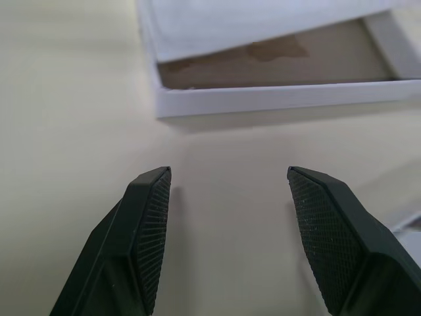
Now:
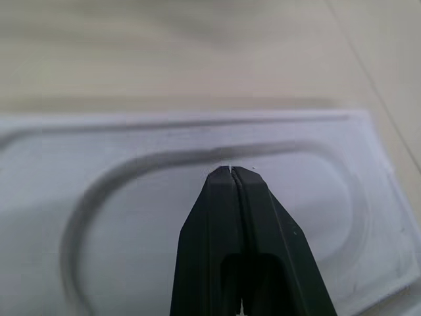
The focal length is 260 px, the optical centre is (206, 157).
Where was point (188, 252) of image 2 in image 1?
on the gripper
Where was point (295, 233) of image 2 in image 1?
on the gripper
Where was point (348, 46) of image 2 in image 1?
out of view
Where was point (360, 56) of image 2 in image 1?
out of view
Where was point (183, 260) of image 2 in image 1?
on the gripper
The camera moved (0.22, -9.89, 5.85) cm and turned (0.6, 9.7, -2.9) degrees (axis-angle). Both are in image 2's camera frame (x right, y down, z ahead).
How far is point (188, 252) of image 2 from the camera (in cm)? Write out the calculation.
Match in image 1: it moves with the camera, so can't triangulate
Depth ≈ 6.1 cm
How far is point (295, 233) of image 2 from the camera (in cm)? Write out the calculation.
Match in image 1: it moves with the camera, so can't triangulate
Depth ≈ 6.5 cm
